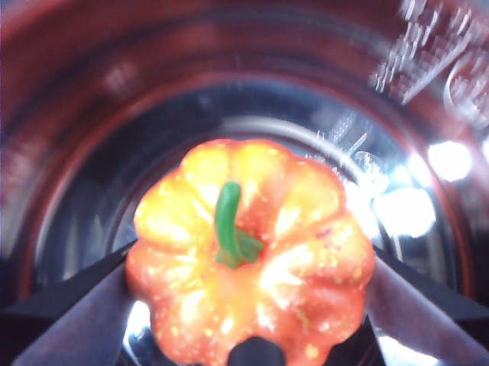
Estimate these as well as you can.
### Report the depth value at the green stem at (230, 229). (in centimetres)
roughly 8.8 cm

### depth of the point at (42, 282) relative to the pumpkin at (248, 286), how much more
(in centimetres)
roughly 5.6 cm

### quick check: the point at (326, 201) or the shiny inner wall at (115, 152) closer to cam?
the point at (326, 201)

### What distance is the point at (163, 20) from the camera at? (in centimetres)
roughly 14.3 cm

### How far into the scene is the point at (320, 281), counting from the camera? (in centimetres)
roughly 9.4 cm

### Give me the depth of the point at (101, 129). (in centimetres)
roughly 16.9 cm

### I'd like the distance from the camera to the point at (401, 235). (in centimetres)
roughly 16.7 cm

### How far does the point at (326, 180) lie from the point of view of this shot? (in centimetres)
roughly 10.4 cm

